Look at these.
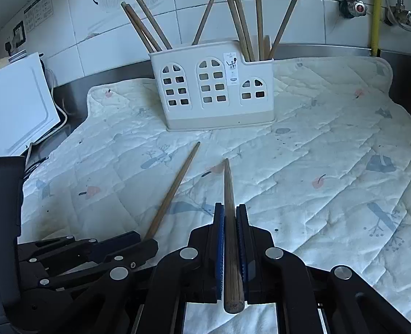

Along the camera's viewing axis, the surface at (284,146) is 29.7 cm out.
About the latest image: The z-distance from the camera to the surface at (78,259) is 15.0 cm.
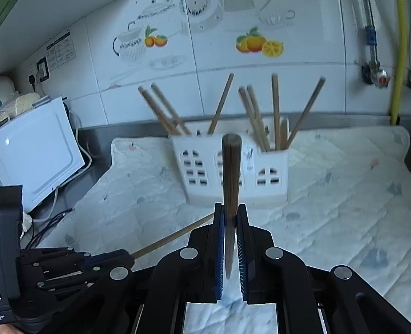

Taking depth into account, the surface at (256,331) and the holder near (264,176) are 23.7 cm apart.
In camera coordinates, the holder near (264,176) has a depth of 35.7 cm.
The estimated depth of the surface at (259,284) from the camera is 7.0 cm.
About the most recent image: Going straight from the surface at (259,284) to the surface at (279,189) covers 31.6 cm.
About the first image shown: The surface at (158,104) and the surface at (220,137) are 24.9 cm apart.
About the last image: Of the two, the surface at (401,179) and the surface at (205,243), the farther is the surface at (401,179).
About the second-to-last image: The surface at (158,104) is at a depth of 52.3 cm.
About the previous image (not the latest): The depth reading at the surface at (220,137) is 34.5 cm.
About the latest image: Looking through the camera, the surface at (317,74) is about 39.5 cm away.
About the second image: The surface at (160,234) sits 37.1 cm from the camera.
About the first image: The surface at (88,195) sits 28.3 cm from the camera.
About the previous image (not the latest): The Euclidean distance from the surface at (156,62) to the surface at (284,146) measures 23.5 cm.
